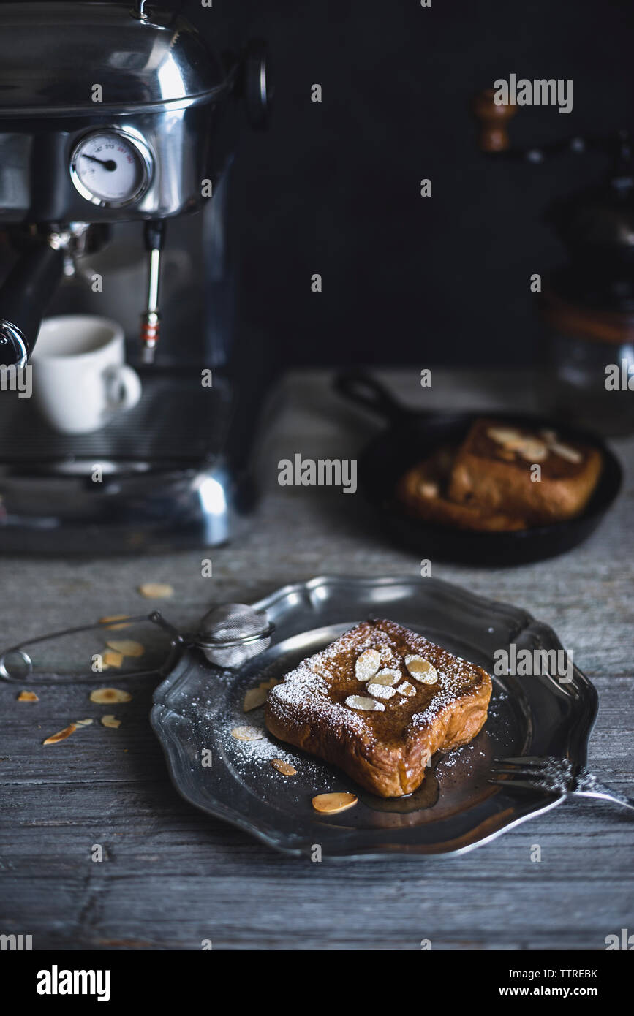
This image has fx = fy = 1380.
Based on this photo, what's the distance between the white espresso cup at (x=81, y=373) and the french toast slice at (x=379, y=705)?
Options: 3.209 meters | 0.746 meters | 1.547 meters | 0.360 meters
0.360 meters
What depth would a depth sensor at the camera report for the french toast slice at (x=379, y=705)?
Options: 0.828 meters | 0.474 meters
0.828 meters
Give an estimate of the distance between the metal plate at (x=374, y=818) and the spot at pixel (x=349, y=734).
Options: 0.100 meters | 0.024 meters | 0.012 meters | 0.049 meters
0.049 meters
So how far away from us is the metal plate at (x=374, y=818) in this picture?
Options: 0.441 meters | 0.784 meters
0.784 meters
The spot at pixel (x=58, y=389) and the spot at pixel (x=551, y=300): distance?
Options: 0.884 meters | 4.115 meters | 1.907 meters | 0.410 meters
0.410 meters
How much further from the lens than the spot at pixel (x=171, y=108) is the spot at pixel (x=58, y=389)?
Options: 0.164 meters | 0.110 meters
0.164 meters
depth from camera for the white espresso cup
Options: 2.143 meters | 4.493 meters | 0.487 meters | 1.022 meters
1.022 meters
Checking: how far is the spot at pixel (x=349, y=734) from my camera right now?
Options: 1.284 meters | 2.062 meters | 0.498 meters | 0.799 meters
0.799 meters
